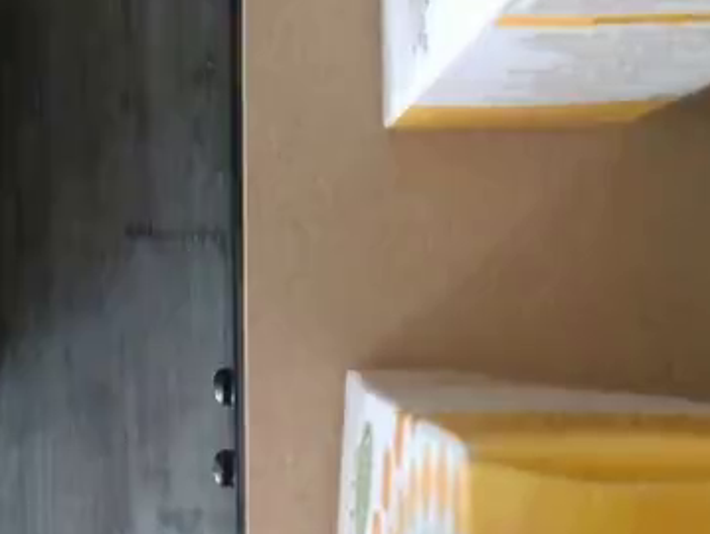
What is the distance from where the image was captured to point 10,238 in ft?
3.117

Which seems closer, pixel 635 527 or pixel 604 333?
pixel 635 527

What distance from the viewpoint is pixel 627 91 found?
21.4 centimetres

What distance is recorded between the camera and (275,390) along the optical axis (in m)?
0.244

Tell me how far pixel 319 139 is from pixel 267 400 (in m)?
0.055

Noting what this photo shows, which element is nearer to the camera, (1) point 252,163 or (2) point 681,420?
(2) point 681,420

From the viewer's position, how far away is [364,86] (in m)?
0.248

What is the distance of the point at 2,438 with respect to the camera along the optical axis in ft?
3.093

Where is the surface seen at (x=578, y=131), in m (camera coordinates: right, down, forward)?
(0.046, -0.028, 0.252)

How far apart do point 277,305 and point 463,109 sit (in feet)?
0.181

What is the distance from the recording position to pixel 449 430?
5.11 inches

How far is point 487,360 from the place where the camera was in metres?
0.248

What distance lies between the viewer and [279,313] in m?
0.244

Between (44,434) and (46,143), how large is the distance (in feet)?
0.774

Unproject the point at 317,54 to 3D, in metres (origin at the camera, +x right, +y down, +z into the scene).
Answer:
(-0.008, -0.044, 0.248)

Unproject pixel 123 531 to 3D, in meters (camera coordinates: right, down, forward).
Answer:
(-0.187, 0.213, 0.950)

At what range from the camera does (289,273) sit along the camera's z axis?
24.5 cm

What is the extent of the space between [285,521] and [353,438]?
1.39 inches

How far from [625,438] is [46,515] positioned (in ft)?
2.897

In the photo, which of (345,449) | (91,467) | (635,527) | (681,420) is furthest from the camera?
(91,467)

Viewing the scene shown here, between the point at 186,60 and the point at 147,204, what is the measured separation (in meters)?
0.123

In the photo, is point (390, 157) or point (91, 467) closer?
point (390, 157)

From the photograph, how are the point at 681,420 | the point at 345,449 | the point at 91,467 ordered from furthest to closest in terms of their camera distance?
the point at 91,467 → the point at 345,449 → the point at 681,420
